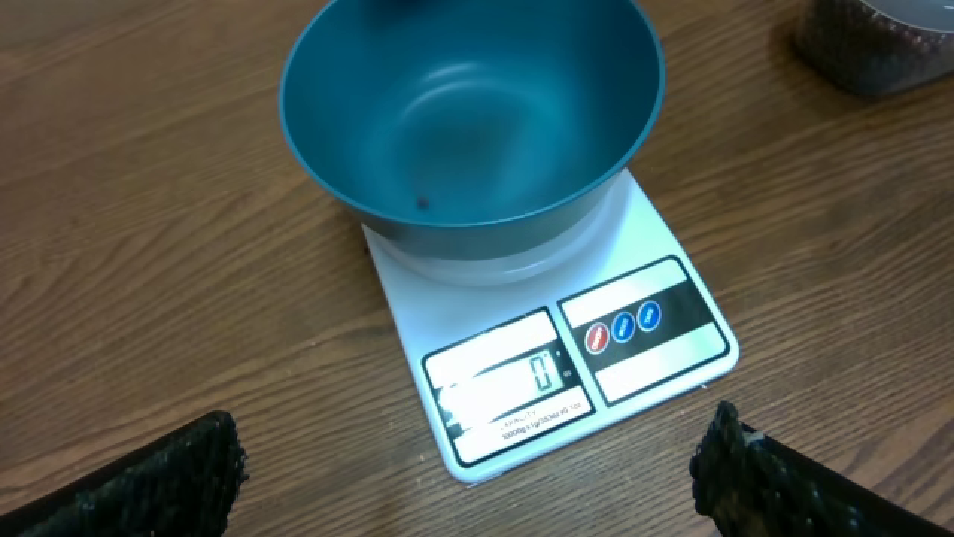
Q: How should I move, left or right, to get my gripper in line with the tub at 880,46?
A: right
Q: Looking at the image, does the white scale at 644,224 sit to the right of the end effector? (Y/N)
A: Y
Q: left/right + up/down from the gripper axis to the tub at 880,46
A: right by 23.0 cm, up by 6.6 cm
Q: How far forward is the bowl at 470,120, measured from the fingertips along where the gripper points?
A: about 22.1 cm
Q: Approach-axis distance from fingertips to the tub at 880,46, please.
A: about 23.3 cm
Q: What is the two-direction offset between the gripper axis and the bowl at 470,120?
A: left by 0.5 cm, up by 2.6 cm
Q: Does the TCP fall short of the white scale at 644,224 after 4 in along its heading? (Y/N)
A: Y
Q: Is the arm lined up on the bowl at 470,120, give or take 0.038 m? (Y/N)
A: Y
